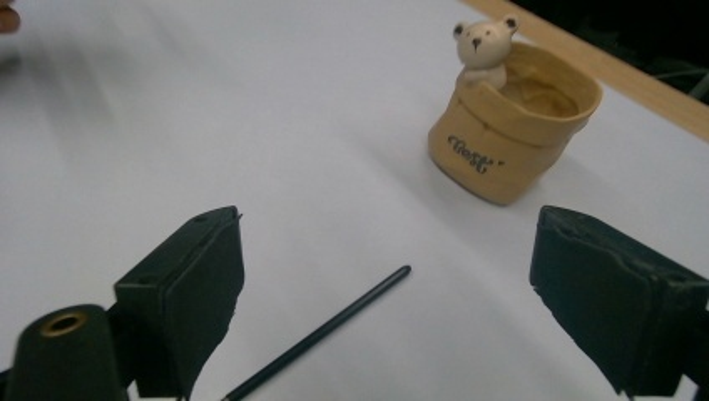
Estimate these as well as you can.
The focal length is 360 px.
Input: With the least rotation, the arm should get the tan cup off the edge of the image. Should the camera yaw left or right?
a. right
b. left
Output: b.
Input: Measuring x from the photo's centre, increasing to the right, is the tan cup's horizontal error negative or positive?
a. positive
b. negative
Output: a.
